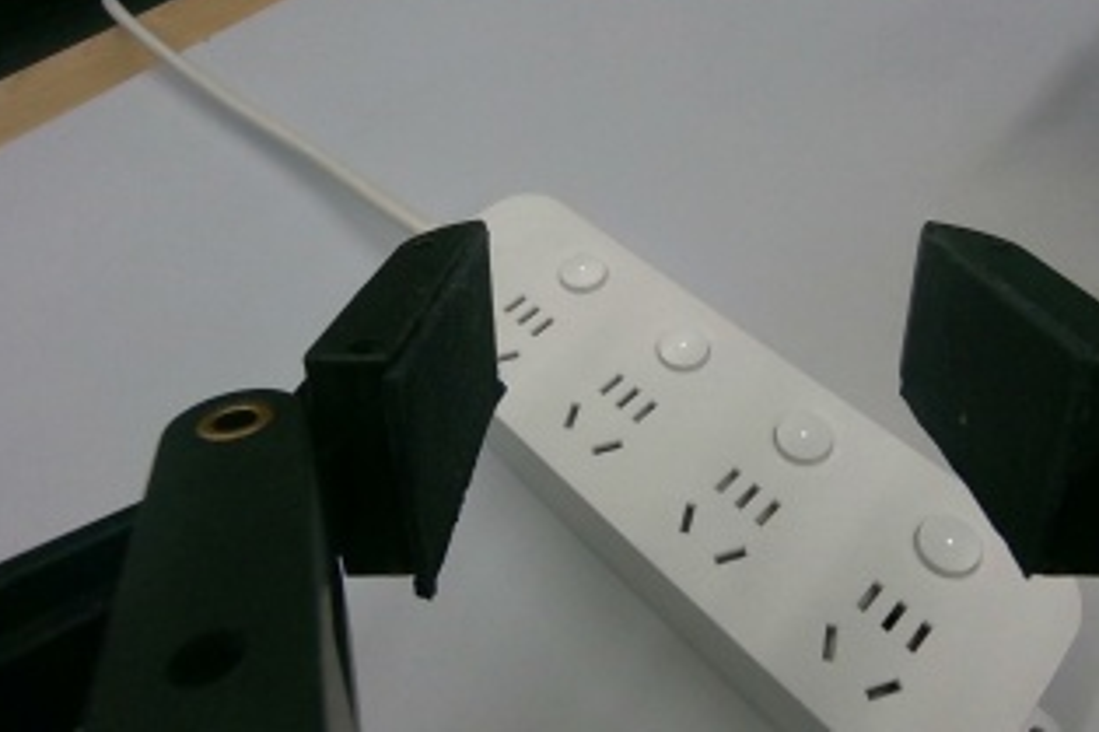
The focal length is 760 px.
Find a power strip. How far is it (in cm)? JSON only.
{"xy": [813, 551], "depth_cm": 18.0}
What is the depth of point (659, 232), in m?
0.290
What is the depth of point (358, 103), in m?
0.352
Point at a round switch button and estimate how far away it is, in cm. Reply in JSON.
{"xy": [950, 548], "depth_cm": 17.7}
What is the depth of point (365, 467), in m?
0.078
